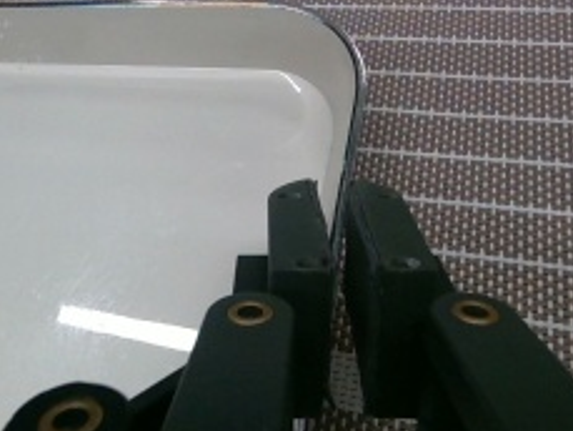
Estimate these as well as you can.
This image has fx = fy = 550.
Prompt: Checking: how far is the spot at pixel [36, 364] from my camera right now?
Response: 10.8cm

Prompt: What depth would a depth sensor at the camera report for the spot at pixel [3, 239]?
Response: 13.5cm

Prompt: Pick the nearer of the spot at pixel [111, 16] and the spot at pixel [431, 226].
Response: the spot at pixel [431, 226]

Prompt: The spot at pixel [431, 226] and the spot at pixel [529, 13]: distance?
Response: 7.2cm

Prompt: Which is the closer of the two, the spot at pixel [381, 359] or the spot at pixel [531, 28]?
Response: the spot at pixel [381, 359]

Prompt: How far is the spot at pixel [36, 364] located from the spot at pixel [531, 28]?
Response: 14.5cm

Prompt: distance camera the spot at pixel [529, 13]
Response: 14.8cm

